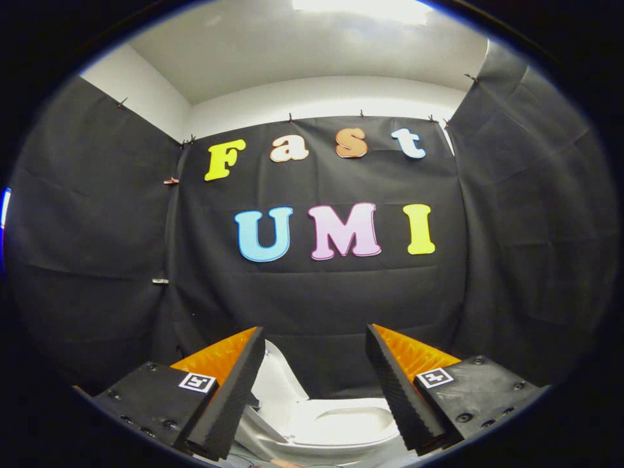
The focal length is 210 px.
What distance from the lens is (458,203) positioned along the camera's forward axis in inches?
44.49

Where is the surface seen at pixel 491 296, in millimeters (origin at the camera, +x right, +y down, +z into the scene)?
(926, 353, 757)

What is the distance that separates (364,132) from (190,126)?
1.845 metres

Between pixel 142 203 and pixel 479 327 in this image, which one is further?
pixel 142 203

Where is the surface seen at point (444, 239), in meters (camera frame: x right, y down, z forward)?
(0.755, 0.028, 1.046)

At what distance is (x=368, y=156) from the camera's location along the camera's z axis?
1.323 meters

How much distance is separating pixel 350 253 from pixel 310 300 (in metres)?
0.340

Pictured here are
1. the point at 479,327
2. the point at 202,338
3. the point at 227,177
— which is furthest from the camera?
the point at 227,177

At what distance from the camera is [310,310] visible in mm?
1006

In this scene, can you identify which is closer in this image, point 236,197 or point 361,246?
point 361,246

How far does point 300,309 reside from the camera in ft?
3.321

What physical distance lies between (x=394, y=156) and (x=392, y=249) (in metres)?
0.768

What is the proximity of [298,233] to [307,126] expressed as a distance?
1.011 m

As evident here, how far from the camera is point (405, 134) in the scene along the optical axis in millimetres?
1380

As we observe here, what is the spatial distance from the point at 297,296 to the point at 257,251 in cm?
34.4

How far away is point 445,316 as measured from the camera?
3.012 feet

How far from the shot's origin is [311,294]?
40.26 inches

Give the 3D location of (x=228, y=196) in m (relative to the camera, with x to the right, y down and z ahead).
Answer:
(-0.534, -0.278, 1.276)

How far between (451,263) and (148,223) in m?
1.860

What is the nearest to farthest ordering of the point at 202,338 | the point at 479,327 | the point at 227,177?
the point at 479,327 < the point at 202,338 < the point at 227,177

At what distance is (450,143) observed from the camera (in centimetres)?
137.0

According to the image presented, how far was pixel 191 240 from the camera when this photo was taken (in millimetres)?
1190

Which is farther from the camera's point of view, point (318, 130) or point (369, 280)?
point (318, 130)
